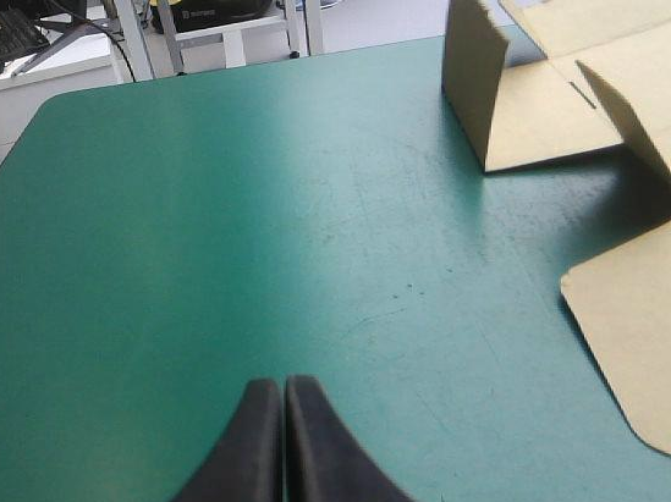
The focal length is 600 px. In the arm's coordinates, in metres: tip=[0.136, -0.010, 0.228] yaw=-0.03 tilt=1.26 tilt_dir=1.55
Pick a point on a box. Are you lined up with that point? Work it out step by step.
Box: at (517, 104)
Where the gripper would land, going straight down: below the image
Gap right in the image ≈ 0.191 m
Gap up in the image ≈ 0.378 m
Image right, in the arm's axes = (cos(yaw), sin(yaw)) = (cos(-0.03), sin(-0.03)) = (1.000, -0.030)
Image up, in the arm's axes = (-sin(yaw), cos(yaw)) = (0.030, 1.000)
Move = gap right × image right + gap up × image up = 0.191 × (1.000, -0.030) + 0.378 × (0.030, 1.000) = (0.202, 0.372) m
Goal = tip + move = (0.136, -0.010) + (0.202, 0.372) = (0.338, 0.362) m
Distance to move = √(0.202² + 0.372²) = 0.423 m
Lined up (within 0.02 m)? 0.423 ≥ 0.02, so no
